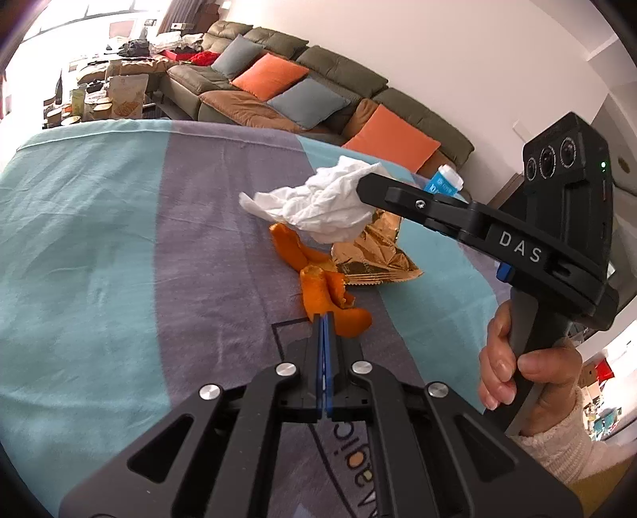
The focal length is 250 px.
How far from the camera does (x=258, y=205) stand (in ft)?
0.55

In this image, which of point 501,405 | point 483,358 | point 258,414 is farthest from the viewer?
point 483,358

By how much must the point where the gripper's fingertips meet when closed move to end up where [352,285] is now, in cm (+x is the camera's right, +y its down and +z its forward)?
(2.4, -1.3, 5.9)

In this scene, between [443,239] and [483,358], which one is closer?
[483,358]

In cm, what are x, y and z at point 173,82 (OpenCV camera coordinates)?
(-111.6, -131.6, 123.0)

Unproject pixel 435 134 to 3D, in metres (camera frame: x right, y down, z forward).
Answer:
(0.660, -0.716, 1.185)

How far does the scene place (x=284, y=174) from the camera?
24.0 cm

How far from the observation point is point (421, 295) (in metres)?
0.23

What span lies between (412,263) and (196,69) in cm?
206.1

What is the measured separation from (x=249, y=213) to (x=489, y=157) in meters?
1.61

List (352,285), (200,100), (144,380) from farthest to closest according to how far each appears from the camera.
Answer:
(200,100) → (352,285) → (144,380)

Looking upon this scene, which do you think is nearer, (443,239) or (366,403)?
(366,403)

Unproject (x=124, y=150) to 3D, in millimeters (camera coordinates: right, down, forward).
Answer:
(-176, -96, 149)

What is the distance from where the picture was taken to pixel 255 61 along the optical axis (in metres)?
1.38

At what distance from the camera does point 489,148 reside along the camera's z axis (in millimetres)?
1162

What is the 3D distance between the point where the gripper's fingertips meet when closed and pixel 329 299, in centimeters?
2.3

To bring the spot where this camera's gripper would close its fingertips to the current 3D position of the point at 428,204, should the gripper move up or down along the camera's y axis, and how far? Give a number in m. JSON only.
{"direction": "up", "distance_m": 0.061}

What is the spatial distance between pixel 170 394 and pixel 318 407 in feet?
0.24

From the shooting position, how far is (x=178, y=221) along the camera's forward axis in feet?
0.48

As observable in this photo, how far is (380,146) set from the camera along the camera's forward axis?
1186mm

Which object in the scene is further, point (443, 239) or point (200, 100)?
point (200, 100)

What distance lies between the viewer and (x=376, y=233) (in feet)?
0.70

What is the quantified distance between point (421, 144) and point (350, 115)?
18.59 inches

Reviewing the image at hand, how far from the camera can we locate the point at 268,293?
0.15 m

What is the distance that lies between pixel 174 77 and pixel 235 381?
208.5cm

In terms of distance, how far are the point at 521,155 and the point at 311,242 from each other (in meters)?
1.65

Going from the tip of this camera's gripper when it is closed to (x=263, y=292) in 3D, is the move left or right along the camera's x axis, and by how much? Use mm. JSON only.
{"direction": "left", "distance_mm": 36}
